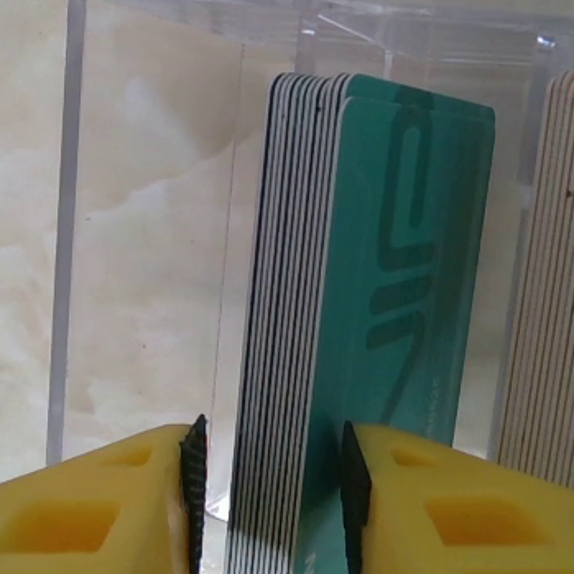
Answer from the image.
Operator: What translation, sideways and vertical only, points the jaws at the teal credit card seen at (411, 168)? No need to be exact.
Robot: right by 2 cm / up by 4 cm
Operator: After a 1 cm push forward along its pointing axis, is the end effector still shy of the teal credit card seen at (411, 168)?
Robot: yes
